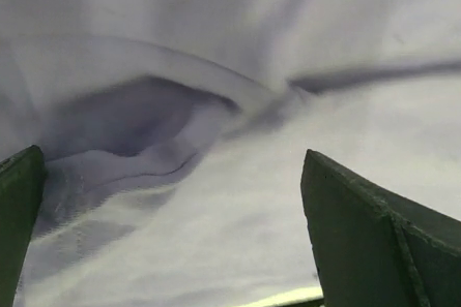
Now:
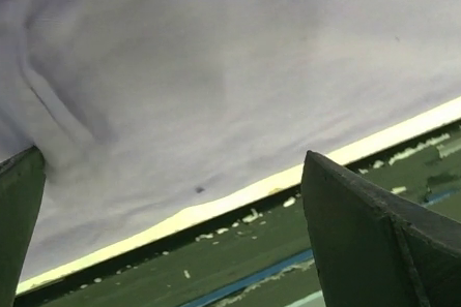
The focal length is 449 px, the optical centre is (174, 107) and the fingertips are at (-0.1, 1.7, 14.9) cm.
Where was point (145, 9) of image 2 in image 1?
[333, 131]
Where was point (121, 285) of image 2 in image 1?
out of view
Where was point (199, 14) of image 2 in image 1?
[365, 140]
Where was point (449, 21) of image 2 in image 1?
out of view
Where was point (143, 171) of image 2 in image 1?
[276, 251]
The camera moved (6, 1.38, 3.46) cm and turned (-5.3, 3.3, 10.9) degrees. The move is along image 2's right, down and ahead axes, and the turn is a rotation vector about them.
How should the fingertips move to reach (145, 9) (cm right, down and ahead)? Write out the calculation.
Same point in image 1: (333, 131)
Lens distortion: small
Corrected for the turn = (333, 131) rotated by (5.3, -3.3, -10.9) degrees = (303, 62)
Shift in x = 303 - 145 = 158 px
Pixels from centre = 303 - 174 = 129 px
Depth = (focal length × move right - pixels from centre × move ahead) / shift = (449 × 6 - 129 × 3.46) / 158 = (2694 - 446.34) / 158 = 2247.66 / 158 = 14.2 cm
Right of the camera = (x - centre x) × depth / focal length = (145 - 174) × 14.2 / 449 = -0.9 cm
Down from the camera = (y - centre y) × depth / focal length = (9 - 107) × 14.2 / 449 = -3.1 cm
From the fingertips = (right, down, depth) - fingertips = (-0.9, -3.1, 14.2) - (-0.1, 1.7, 14.9) = (-0.8, -4.8, -0.7) cm
Is that point where the fingertips would close? no
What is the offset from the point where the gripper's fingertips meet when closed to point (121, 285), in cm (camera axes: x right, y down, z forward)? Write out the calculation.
Same point in image 1: out of view, so can't triangulate
Depth by eye ≈ 24.2 cm
Right of the camera = (x - centre x) × depth / focal length = (121 - 174) × 24.2 / 449 = -2.9 cm
Down from the camera = (y - centre y) × depth / focal length = (285 - 107) × 24.2 / 449 = 9.6 cm
From the fingertips = (right, down, depth) - fingertips = (-2.9, 9.6, 24.2) - (-0.1, 1.7, 14.9) = (-2.8, 7.9, 9.3) cm
Is that point where the fingertips would close? no
